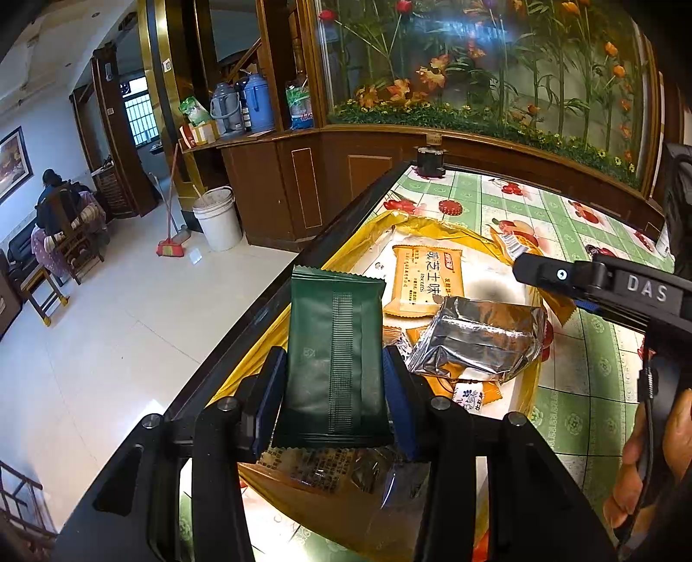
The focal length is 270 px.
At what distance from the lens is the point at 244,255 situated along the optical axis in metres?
1.699

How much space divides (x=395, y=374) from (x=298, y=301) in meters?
0.062

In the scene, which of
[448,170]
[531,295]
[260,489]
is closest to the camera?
[260,489]

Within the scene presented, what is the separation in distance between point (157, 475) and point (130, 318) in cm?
183.8

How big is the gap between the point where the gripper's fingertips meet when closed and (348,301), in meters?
0.027

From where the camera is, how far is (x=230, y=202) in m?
1.609

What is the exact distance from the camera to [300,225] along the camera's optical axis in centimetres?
152.6

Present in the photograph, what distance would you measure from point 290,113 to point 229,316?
112.6cm

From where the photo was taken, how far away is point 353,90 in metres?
1.069

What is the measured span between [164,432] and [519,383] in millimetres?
217

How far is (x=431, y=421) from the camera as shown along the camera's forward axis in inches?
2.82

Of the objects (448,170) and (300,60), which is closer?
(448,170)

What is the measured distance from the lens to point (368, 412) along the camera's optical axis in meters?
0.106

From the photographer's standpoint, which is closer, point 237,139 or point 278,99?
point 278,99

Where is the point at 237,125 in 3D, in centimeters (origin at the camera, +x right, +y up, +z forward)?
(-55.6, 91.8, 128.0)

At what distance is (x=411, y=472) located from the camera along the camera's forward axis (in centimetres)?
10.2

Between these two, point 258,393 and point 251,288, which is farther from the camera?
point 251,288

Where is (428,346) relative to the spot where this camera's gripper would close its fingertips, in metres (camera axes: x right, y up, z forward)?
(0.065, -0.008, 0.038)

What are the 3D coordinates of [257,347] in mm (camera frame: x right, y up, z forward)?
(-52, -44, 175)

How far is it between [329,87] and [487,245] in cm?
127.5

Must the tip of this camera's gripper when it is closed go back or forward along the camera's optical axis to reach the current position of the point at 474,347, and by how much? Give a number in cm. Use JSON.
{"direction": "forward", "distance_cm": 2.5}

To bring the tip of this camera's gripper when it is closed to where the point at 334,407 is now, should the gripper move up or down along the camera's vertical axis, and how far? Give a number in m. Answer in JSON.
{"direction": "down", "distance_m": 0.018}

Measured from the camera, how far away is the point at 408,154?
1.101 meters

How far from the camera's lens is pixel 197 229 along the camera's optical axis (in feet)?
6.711

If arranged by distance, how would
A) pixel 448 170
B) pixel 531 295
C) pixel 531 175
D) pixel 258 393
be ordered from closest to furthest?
pixel 258 393, pixel 531 295, pixel 448 170, pixel 531 175

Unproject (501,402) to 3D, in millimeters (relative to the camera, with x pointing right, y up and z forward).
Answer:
(126, -88, 156)

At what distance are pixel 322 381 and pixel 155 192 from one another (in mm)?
3885
